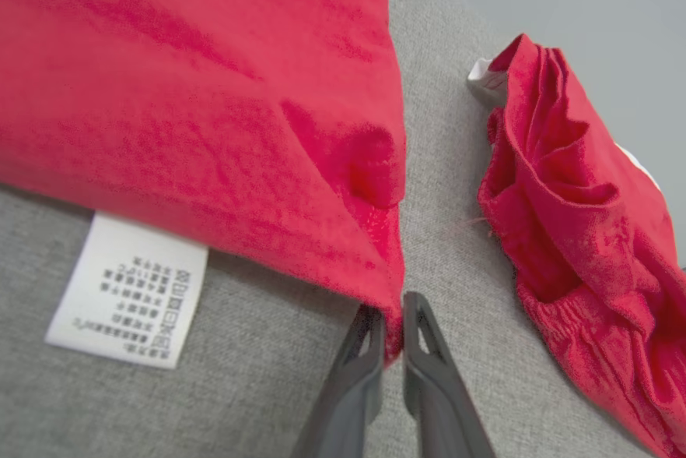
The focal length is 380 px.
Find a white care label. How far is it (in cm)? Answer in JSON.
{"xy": [126, 310], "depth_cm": 7.9}
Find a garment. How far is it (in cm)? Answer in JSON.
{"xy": [645, 349], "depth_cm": 14.7}
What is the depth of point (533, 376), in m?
0.141
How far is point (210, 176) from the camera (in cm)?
8.7
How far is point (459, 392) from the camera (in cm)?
7.0
